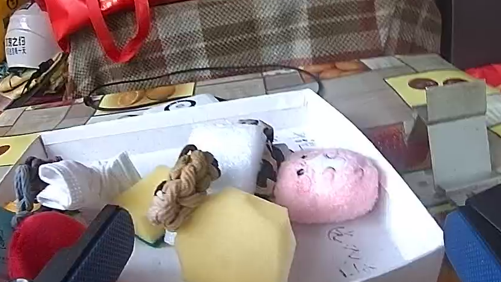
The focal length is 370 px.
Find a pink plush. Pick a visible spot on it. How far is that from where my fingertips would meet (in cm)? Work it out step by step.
Where the fingertips would meet: at (292, 202), depth ~ 12.9 cm
Pink plush: at (328, 183), depth ~ 23.0 cm
Ahead = object depth - fingertip depth = 23.0 - 12.9 = 10.1 cm
Right of the fingertips ~ 2.4 cm
Down from the fingertips ~ 1.6 cm
Distance = sqrt(ahead**2 + right**2 + down**2) = sqrt(10.1**2 + 2.4**2 + 1.6**2) = 10.5 cm
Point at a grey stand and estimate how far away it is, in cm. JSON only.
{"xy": [459, 144], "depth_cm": 27.6}
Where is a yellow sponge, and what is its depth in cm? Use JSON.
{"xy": [236, 255], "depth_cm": 17.9}
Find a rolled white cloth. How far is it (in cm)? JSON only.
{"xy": [86, 183], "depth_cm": 21.8}
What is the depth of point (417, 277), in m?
0.167
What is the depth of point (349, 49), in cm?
65.3
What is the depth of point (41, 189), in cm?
21.5
